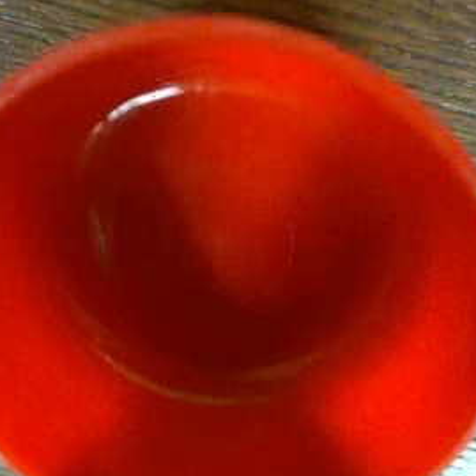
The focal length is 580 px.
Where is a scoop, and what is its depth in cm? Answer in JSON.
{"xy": [209, 312], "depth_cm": 8.2}
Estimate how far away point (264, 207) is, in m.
0.076
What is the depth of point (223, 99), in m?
0.070
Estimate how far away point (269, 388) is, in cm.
8.3
